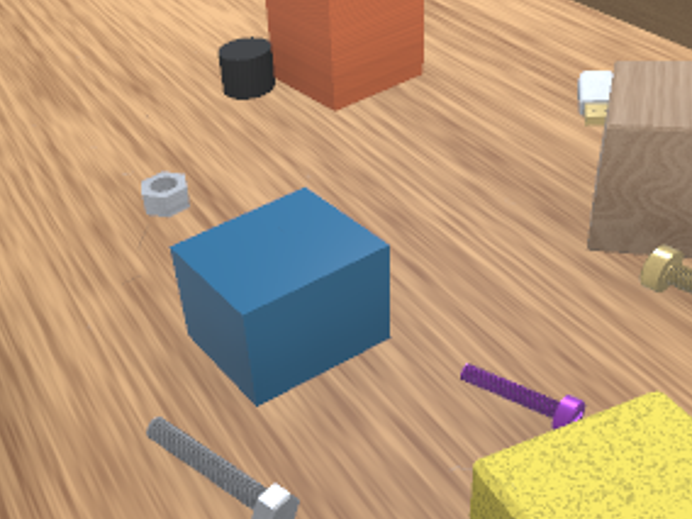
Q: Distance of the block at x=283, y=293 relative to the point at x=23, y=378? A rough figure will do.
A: Between the point at x=23, y=378 and the block at x=283, y=293, the distance is 106 millimeters.
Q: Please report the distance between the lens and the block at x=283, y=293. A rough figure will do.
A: The distance between the lens and the block at x=283, y=293 is 280 millimeters.
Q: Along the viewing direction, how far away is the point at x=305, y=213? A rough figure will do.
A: The picture puts the point at x=305, y=213 at a depth of 315 millimeters.
